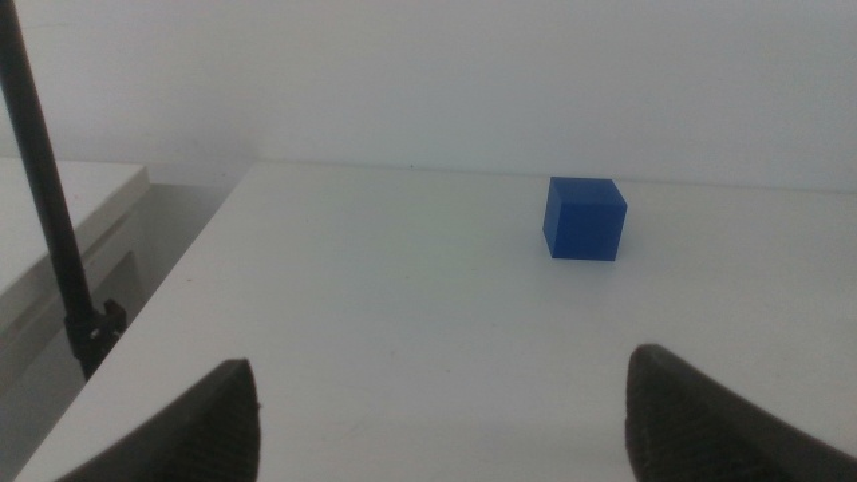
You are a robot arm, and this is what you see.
**How much is the width of the blue cube? Use centimeters. Just the number.**
6.0

**Camera-to-blue cube range? Use centimeters. Just the number.**
46.2

